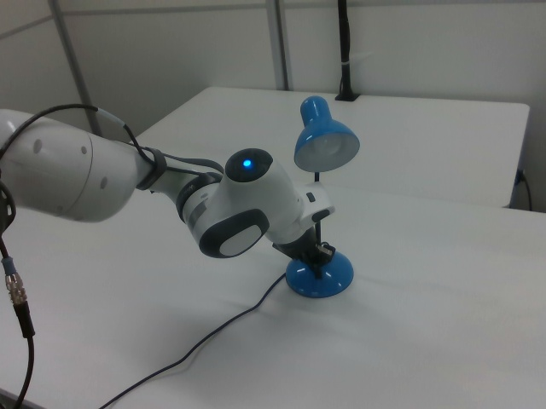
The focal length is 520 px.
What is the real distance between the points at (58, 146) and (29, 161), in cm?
3.5
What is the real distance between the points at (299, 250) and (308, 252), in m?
0.048
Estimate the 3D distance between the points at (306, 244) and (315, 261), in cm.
9.5
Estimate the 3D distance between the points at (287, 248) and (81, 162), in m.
0.414
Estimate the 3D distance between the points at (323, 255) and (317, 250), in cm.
2.3
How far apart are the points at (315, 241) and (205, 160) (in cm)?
24.2
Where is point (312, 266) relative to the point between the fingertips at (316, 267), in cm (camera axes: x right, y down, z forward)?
-1.1, -0.7, -3.3
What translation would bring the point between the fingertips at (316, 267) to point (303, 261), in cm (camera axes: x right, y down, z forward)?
-3.0, -1.8, -4.0
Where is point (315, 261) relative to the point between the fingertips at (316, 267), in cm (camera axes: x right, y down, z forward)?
-0.8, -1.9, -5.0
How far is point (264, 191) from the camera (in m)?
0.757
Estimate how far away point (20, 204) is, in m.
0.571
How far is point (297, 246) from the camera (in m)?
0.895
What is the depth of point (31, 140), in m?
0.552
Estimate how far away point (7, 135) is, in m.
0.538
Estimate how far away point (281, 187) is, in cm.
77.3
